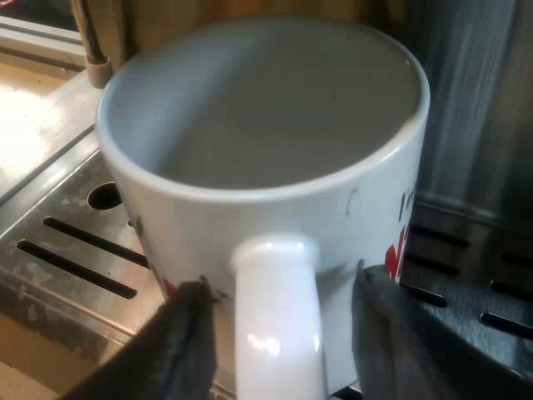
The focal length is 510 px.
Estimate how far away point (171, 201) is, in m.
0.103
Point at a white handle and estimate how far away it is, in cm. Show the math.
Pixel: (278, 331)
Opposite edges: (235, 320), (319, 316)
Apparent size = sqrt((319 - 235)^2 + (320 - 316)^2) = 84 px
Actual size ≈ 1.6 cm
Depth = focal length * actual size / apparent size = 510 * 1.6 / 84 = 9.7 cm
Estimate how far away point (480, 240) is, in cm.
20.7
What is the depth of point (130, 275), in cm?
20.7
